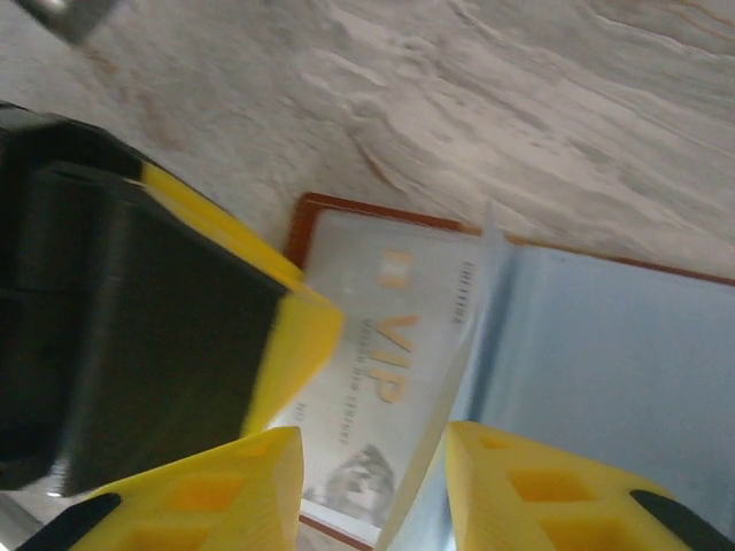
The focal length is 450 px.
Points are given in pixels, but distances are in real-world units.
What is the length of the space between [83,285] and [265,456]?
4.4 centimetres

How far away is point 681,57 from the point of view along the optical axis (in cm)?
12.5

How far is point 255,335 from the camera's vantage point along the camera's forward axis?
0.299 feet

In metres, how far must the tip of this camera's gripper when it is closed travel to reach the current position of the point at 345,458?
0.055

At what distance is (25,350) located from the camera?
0.255ft

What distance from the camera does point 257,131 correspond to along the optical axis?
16.8cm

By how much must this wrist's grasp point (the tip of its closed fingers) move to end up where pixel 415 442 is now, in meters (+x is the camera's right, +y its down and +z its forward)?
(0.013, 0.015, 0.043)

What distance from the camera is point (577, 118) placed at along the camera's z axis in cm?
13.3

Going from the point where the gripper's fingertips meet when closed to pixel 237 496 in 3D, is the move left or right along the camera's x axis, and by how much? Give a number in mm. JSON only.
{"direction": "left", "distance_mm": 20}

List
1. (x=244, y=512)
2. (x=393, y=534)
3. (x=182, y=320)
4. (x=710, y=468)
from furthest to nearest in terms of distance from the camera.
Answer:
(x=393, y=534), (x=710, y=468), (x=182, y=320), (x=244, y=512)

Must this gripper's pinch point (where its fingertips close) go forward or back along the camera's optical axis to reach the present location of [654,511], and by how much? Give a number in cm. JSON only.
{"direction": "back", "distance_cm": 3.5}

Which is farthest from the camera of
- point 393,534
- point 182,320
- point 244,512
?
point 393,534

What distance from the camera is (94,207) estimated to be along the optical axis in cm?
7.6

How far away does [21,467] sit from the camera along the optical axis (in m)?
0.084

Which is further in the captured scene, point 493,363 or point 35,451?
point 493,363

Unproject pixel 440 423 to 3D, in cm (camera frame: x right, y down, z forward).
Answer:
(2.1, 4.3, 13.2)

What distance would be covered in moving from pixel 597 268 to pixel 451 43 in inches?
3.39

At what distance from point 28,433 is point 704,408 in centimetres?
15.5

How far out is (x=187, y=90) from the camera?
181mm

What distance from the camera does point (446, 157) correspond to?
145 mm

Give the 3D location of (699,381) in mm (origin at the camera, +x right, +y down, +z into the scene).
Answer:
(87, 28, 116)

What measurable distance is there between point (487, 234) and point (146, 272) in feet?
0.320

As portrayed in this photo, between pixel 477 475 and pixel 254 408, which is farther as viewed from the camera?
pixel 254 408

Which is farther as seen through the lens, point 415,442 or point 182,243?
point 415,442

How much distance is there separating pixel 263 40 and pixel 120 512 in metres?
0.165

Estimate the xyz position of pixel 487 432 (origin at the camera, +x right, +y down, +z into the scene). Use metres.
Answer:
(0.023, 0.030, 0.085)
